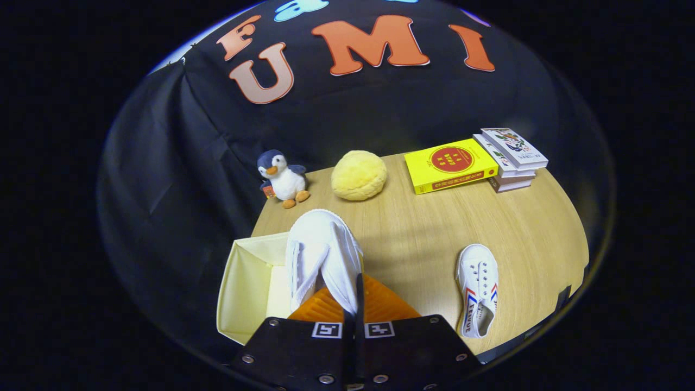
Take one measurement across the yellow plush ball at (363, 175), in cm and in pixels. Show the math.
True span ≈ 15.3 cm
Opposite edges: (331, 175), (387, 175)
Span in pixels = 387 - 331 = 56 px
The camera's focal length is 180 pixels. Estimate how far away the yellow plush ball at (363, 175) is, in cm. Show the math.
Distance from the camera = focal length * true span / span in pixels = 180 * 15.3 / 56 = 49.2 cm
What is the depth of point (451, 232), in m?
0.37
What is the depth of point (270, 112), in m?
0.61
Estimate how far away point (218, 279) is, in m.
0.61
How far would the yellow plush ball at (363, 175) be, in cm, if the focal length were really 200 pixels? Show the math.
Distance from the camera = focal length * true span / span in pixels = 200 * 15.3 / 56 = 54.6 cm
